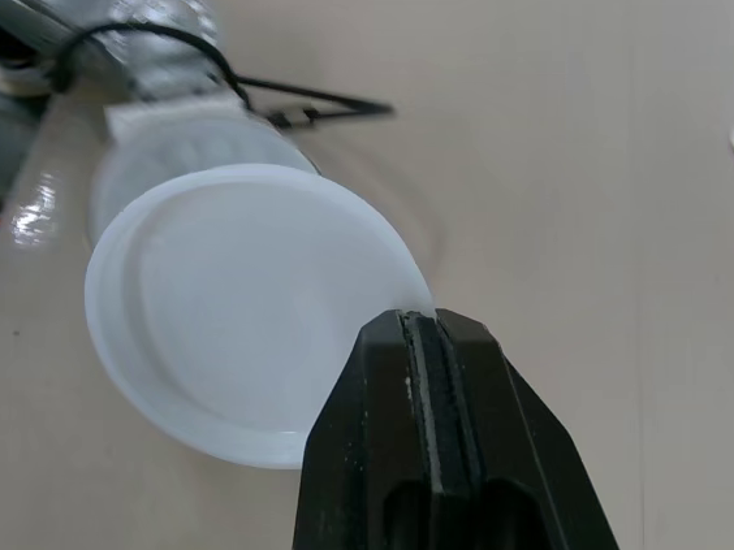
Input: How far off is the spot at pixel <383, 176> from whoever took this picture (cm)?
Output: 31.2 cm
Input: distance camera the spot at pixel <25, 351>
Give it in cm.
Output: 24.7 cm
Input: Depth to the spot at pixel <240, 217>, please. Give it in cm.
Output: 10.5 cm
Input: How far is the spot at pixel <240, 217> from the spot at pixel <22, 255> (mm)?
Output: 218 mm
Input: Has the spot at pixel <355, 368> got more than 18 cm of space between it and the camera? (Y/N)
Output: N
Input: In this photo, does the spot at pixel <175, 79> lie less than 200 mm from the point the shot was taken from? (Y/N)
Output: N
